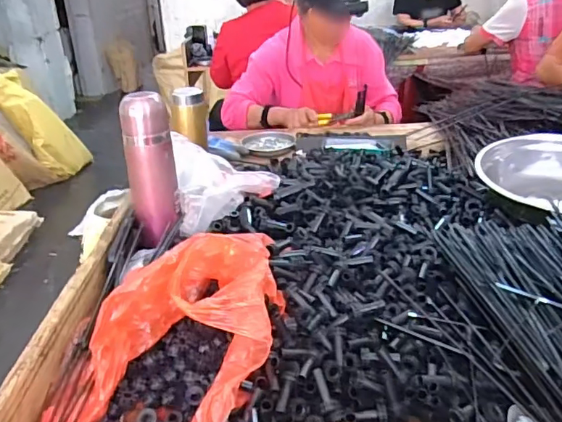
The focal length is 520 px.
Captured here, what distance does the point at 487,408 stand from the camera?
471 mm

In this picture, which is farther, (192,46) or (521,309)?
(192,46)

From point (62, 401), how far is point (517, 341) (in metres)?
0.429

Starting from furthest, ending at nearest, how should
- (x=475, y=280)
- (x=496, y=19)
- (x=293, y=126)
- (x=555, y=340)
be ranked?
(x=496, y=19), (x=293, y=126), (x=475, y=280), (x=555, y=340)

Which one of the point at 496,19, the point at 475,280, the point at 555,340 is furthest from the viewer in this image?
the point at 496,19

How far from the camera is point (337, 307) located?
1.837 feet

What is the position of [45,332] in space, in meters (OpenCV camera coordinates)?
(-0.230, 0.118, 0.504)

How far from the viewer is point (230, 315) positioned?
0.473m

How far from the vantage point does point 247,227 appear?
70.6 centimetres

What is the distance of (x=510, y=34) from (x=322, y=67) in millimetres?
977

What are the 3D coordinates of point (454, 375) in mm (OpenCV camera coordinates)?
(164, 155, 494)

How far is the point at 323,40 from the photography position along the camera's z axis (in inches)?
57.27

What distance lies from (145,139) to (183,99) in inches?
11.25

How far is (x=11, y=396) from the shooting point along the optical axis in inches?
17.12

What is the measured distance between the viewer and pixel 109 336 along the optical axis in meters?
0.506

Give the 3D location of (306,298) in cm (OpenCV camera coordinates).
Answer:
(2.7, 9.3, 54.9)

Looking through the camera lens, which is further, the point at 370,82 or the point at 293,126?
the point at 370,82

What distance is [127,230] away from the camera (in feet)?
2.285

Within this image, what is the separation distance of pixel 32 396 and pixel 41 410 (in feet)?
0.064

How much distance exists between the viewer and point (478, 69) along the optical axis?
2539 mm

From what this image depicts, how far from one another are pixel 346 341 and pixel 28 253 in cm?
231.1

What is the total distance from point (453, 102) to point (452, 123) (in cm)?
21.2

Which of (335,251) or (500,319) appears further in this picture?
(335,251)
